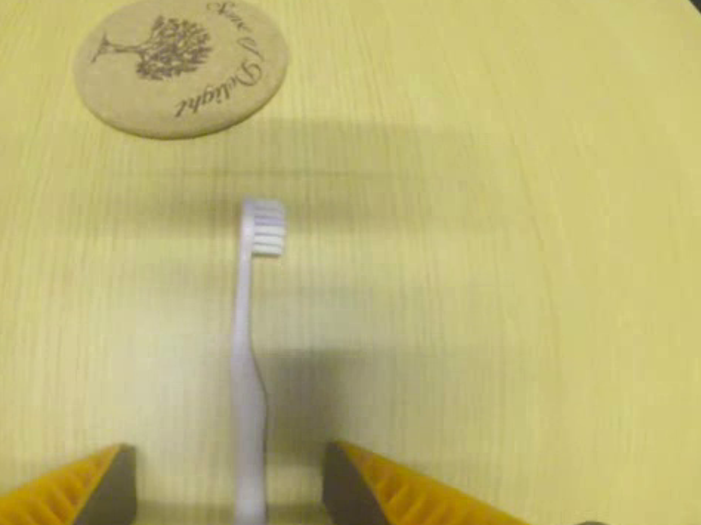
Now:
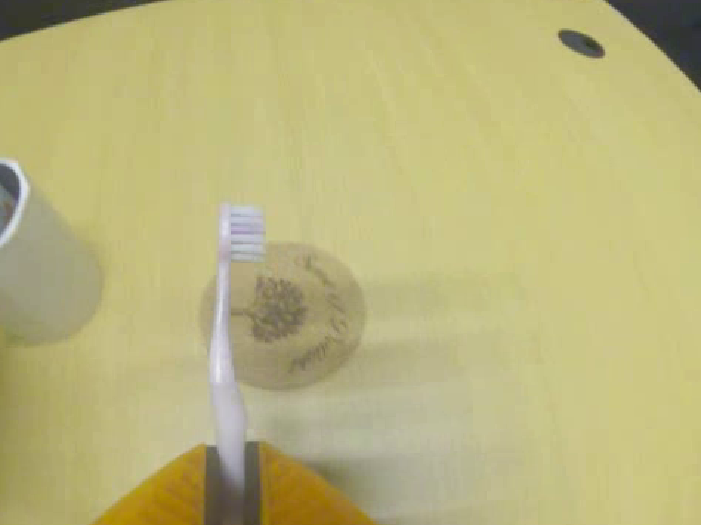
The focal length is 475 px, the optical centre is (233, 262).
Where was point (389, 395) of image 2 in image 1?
[310, 172]
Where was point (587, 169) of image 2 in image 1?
[571, 12]
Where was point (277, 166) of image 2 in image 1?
out of view
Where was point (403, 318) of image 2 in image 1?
[336, 88]
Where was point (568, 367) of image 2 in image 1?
[554, 187]
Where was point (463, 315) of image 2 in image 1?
[417, 98]
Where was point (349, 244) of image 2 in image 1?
[278, 13]
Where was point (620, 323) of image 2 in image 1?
[614, 158]
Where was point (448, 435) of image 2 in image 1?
[393, 237]
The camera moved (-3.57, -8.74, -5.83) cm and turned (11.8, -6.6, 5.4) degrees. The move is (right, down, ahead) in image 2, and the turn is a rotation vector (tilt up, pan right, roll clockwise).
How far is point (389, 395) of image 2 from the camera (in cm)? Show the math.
Same point in image 1: (310, 172)
Lens distortion: too large to triangulate
Depth ≈ 23.7 cm
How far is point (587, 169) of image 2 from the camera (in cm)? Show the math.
Same point in image 1: (571, 12)
Lens distortion: too large to triangulate
Depth ≈ 28.5 cm
